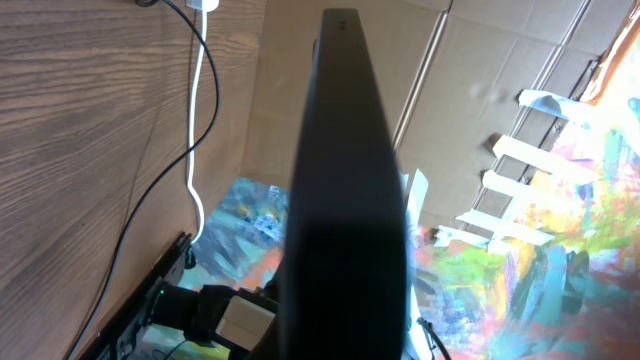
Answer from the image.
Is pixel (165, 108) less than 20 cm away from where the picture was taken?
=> no
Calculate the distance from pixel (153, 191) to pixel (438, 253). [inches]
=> Looks like 37.4 in.
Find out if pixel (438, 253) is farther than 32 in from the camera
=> yes
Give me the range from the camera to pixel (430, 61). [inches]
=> Pixel (430, 61) sits about 33.8 in away.
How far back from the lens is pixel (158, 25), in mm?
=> About 386 mm.
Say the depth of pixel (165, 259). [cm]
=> Roughly 58.1 cm from the viewpoint.
